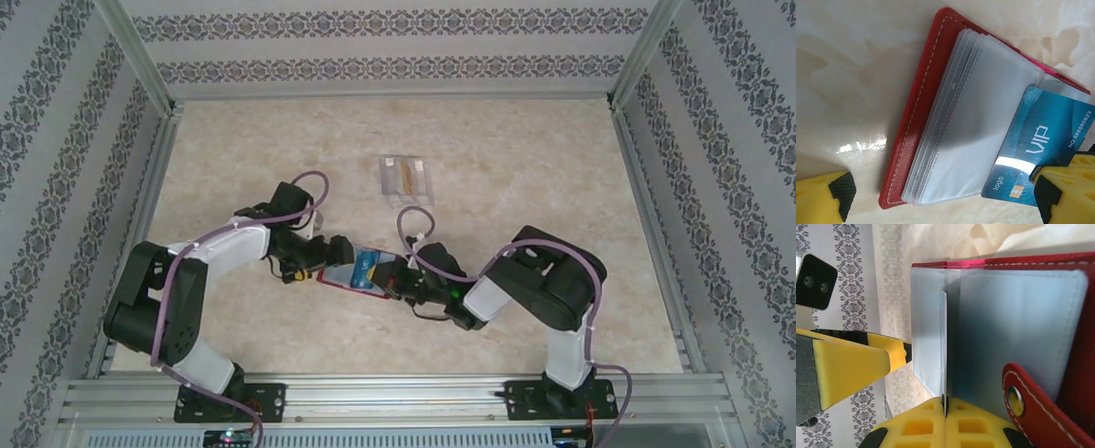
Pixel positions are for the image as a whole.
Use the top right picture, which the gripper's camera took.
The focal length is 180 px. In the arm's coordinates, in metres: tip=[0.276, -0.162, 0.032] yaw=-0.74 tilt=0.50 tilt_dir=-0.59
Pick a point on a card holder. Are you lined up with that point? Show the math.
Card holder: at (918, 112)
Where the gripper would land: (936, 170)
Offset right in the picture: about -0.006 m
Offset up in the picture: about 0.033 m
Picture right, in the arm's axes = (cos(yaw), sin(yaw)) = (cos(-0.74), sin(-0.74)) = (0.738, -0.674)
Picture up, in the arm's axes = (-sin(yaw), cos(yaw)) = (0.674, 0.738)
Move = offset right * picture right + offset up * picture up = -0.006 * (0.738, -0.674) + 0.033 * (0.674, 0.738) = (0.018, 0.028) m
Target = tip + move = (0.276, -0.162) + (0.018, 0.028) = (0.294, -0.134) m
Distance to move = sqrt(0.018^2 + 0.028^2) = 0.033 m
Lined up (within 0.02 m)? 0.033 >= 0.02, so no
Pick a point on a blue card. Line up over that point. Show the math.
Blue card: at (1048, 135)
Where the gripper would land: (936, 170)
Offset right in the picture: about 0.078 m
Offset up in the picture: about 0.009 m
Picture right, in the arm's axes = (cos(yaw), sin(yaw)) = (cos(-0.74), sin(-0.74)) = (0.738, -0.674)
Picture up, in the arm's axes = (-sin(yaw), cos(yaw)) = (0.674, 0.738)
Move = offset right * picture right + offset up * picture up = 0.078 * (0.738, -0.674) + 0.009 * (0.674, 0.738) = (0.064, -0.046) m
Target = tip + move = (0.276, -0.162) + (0.064, -0.046) = (0.340, -0.208) m
Distance to move = sqrt(0.064^2 + (-0.046)^2) = 0.079 m
Lined up before moving (within 0.02 m)? 0.079 >= 0.02, so no
